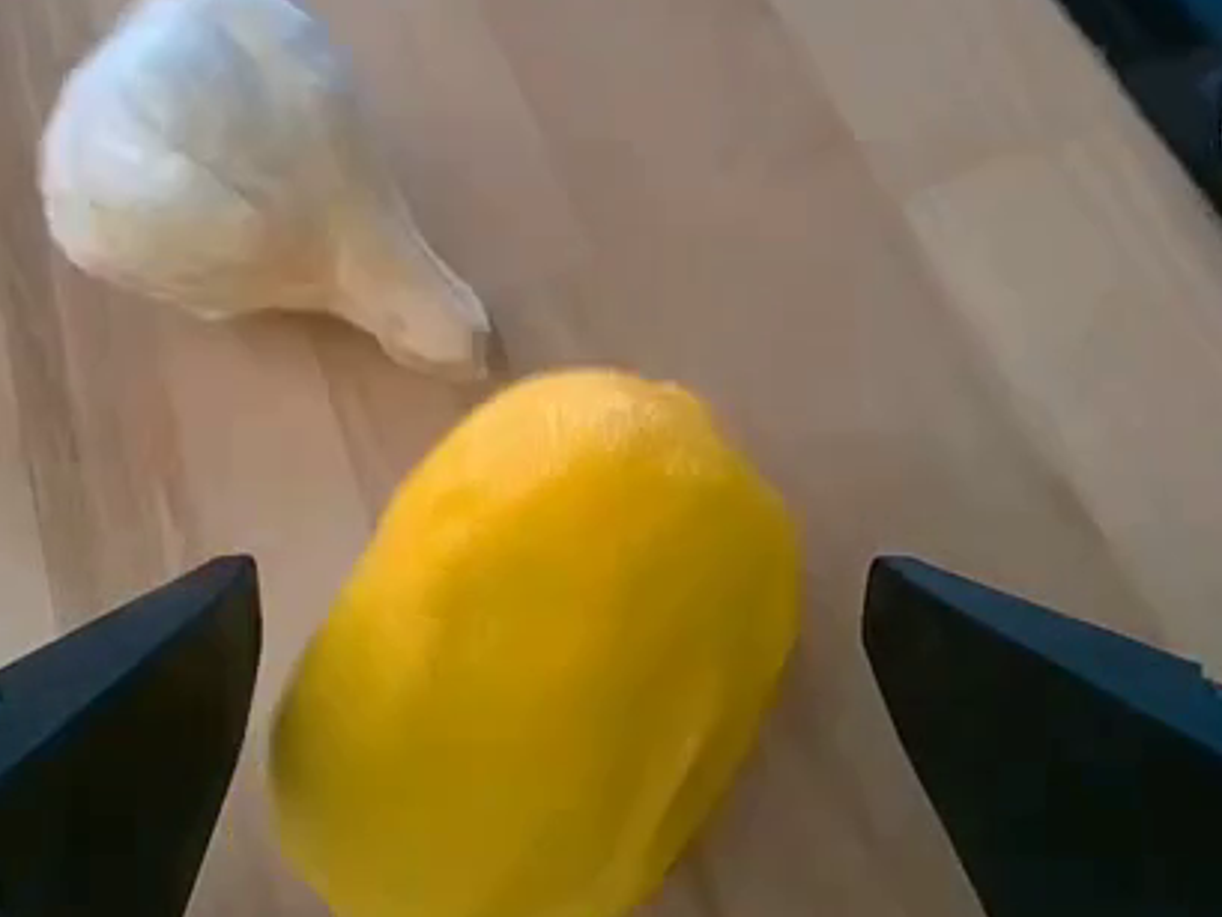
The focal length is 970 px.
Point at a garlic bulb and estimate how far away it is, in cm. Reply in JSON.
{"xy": [216, 183], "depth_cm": 11.9}
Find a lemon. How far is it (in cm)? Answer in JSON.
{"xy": [527, 697], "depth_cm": 8.7}
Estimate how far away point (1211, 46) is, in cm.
15.7
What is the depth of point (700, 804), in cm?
10.5
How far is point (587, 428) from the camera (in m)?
0.090
